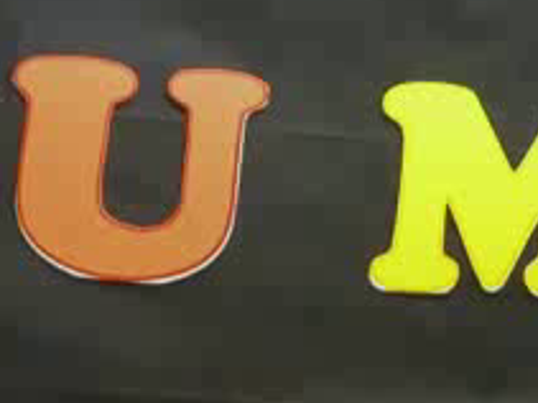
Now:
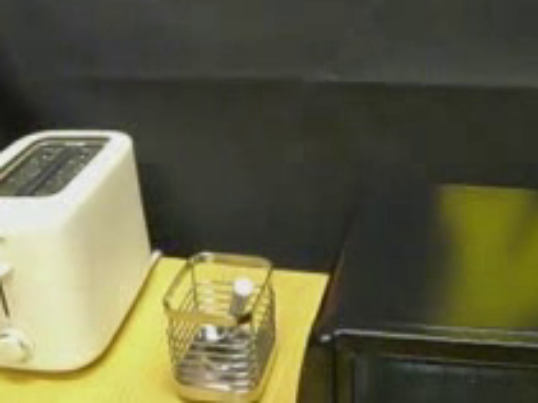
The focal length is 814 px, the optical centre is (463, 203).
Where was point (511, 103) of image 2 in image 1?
out of view
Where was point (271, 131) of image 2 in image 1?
out of view
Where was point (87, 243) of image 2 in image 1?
out of view
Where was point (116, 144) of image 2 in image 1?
out of view
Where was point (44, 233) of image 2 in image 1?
out of view
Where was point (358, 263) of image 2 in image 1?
out of view
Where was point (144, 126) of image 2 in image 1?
out of view
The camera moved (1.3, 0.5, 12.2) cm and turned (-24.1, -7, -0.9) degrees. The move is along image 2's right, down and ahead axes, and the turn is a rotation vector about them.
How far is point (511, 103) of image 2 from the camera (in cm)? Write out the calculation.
Match in image 1: out of view, so can't triangulate
Estimated depth ≈ 82.7 cm
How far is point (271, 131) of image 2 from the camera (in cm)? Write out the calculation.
Match in image 1: out of view, so can't triangulate
Estimated depth ≈ 81.3 cm
